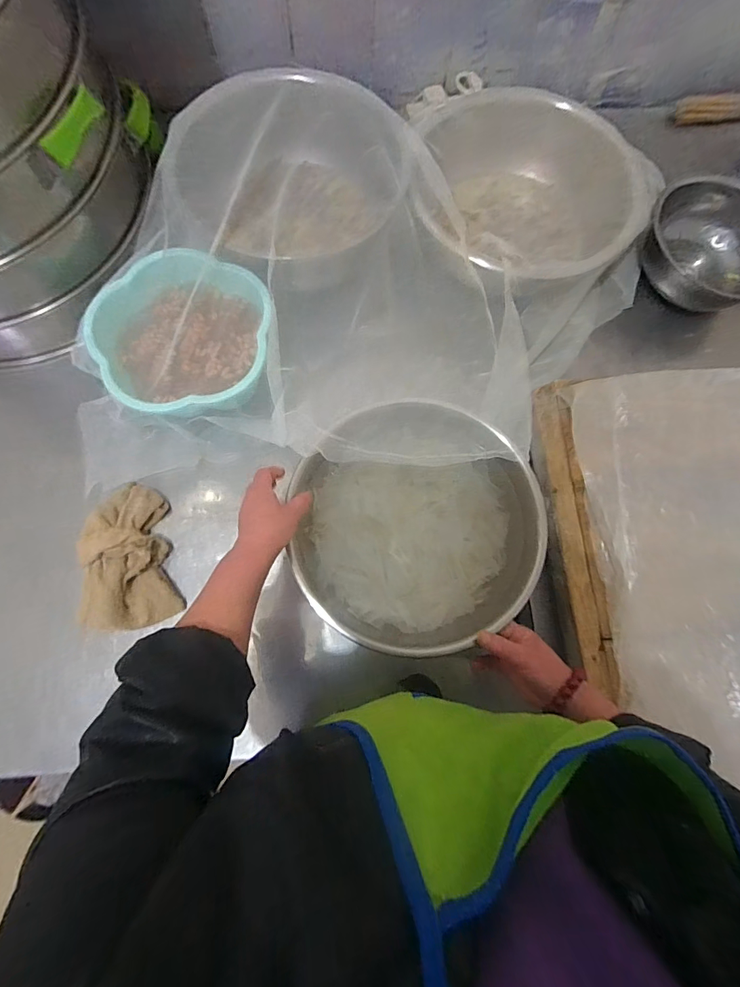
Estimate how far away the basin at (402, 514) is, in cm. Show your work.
Edge pixels: (288, 548), (547, 548)
True span ≈ 35.2 cm
Span in the image = 547 - 288 = 259 px
Focal length ≈ 410 px
Depth = focal length * true span / span in the image = 410 * 35.2 / 259 = 55.7 cm
